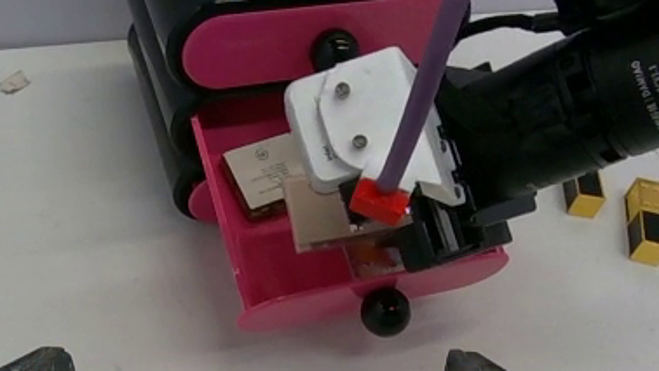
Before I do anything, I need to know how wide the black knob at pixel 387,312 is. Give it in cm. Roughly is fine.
3 cm.
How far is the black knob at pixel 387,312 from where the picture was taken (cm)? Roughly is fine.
40 cm.
